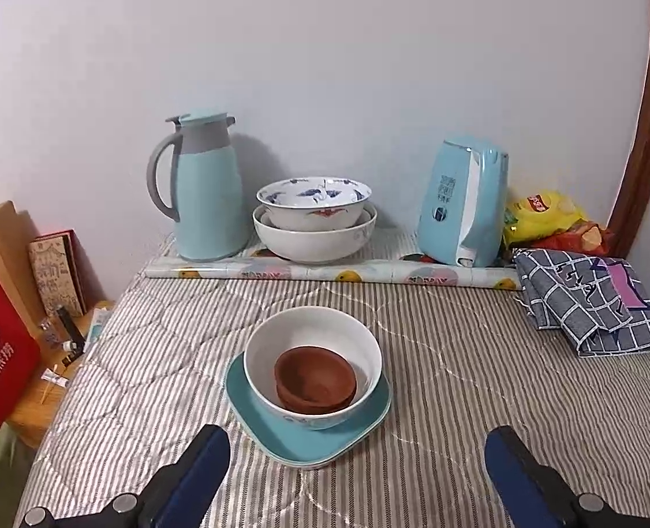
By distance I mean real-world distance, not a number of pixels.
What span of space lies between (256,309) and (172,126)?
40.6cm

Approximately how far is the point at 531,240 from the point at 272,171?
49.4 centimetres

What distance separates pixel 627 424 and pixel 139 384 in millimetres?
614

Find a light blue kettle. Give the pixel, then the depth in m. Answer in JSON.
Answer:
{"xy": [464, 201], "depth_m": 0.505}

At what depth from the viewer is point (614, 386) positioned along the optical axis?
0.345 meters

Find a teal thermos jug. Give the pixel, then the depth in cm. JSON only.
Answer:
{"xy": [201, 186], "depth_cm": 52.1}

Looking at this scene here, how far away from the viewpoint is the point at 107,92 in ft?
1.830

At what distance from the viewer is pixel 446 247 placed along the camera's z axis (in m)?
0.546

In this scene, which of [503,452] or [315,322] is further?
[315,322]

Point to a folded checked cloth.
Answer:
(589, 302)

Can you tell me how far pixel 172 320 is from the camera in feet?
1.518

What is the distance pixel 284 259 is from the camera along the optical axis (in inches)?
21.92

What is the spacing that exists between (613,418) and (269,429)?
0.416 meters

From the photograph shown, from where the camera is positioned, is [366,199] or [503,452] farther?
[366,199]

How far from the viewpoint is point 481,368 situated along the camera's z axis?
1.259 feet

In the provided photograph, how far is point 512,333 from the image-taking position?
437 millimetres

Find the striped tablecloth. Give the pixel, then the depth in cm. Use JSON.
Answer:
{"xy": [420, 393], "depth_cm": 35.6}

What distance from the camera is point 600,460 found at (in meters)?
0.258

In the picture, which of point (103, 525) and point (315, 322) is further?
point (315, 322)

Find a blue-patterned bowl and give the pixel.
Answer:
[314,201]

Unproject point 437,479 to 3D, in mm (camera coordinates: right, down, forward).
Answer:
(101, 194, 267)

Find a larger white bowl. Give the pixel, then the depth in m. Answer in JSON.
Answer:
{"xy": [314, 240], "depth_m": 0.494}

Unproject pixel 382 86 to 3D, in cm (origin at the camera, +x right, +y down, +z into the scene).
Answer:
(9.1, -31.7, 56.6)
